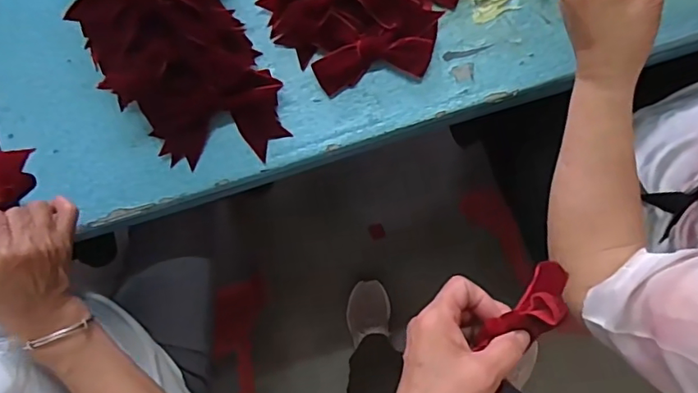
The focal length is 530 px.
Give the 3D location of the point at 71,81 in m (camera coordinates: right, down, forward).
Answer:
(-0.305, -0.126, 0.583)

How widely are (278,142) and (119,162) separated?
0.574 ft

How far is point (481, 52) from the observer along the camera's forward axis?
0.573 metres

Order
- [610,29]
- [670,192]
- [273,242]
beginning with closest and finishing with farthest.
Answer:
[610,29] < [670,192] < [273,242]

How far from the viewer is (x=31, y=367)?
1.503ft

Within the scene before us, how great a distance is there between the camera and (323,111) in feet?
1.882

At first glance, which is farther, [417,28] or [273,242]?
[273,242]

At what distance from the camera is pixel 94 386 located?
17.96 inches

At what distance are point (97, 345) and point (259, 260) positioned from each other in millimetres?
821

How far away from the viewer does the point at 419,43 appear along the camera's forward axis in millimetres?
554

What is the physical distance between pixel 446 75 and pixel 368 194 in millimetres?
890

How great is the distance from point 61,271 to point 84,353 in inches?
2.96

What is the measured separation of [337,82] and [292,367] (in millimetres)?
954

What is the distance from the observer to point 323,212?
140.0 cm

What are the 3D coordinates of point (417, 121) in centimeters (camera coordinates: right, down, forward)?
(7.4, -8.1, 57.2)

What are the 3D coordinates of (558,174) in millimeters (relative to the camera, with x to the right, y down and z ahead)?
(189, -20, 480)

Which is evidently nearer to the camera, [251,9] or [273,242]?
[251,9]

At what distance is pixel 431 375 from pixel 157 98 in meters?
0.381

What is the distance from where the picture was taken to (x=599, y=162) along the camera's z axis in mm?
455

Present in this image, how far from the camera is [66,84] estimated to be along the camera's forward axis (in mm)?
582

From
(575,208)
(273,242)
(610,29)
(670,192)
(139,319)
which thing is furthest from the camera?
(273,242)

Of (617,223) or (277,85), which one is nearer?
(617,223)

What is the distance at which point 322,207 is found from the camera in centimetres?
139.8
